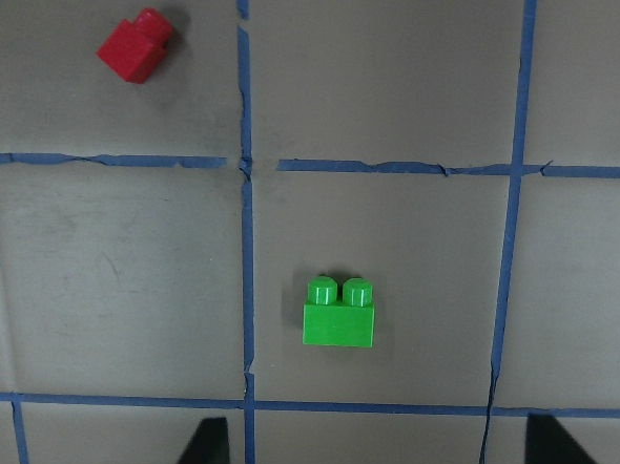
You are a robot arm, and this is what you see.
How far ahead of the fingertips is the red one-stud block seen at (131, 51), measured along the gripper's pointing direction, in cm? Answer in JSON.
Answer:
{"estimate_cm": 24.3}
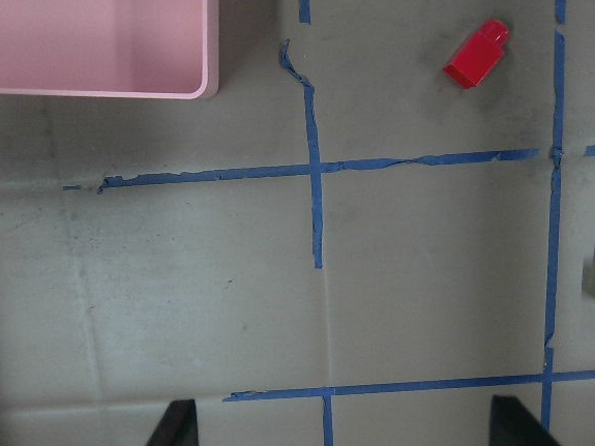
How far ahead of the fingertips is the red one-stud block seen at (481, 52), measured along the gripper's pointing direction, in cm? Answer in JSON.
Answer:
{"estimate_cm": 28.4}
